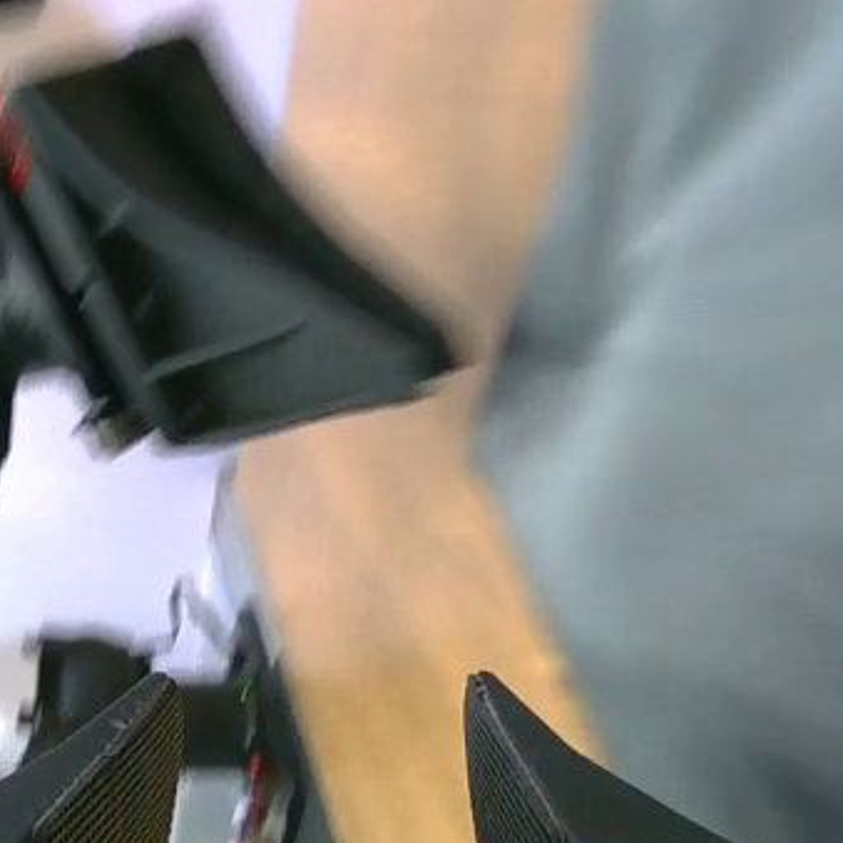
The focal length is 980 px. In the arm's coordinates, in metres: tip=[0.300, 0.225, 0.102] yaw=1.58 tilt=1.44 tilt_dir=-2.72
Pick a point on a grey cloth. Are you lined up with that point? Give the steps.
Grey cloth: pixel (811, 433)
Where the gripper would land if lowered vertically: (818, 707)
Gap right in the picture ≈ 0.008 m
Gap up in the picture ≈ 0.050 m
Picture right, in the arm's axes = (cos(yaw), sin(yaw)) = (cos(1.58), sin(1.58)) = (-0.009, 1.000)
Picture up, in the arm's axes = (-sin(yaw), cos(yaw)) = (-1.000, -0.009)
Move = gap right × picture right + gap up × picture up = 0.008 × (-0.009, 1.000) + 0.050 × (-1.000, -0.009) = (-0.050, 0.008) m
New position = tip + move = (0.300, 0.225) + (-0.050, 0.008) = (0.250, 0.233) m
Length of the move = √((-0.050)² + 0.008²) = 0.051 m
Lined up (within 0.02 m)? 0.051 ≥ 0.02, so no
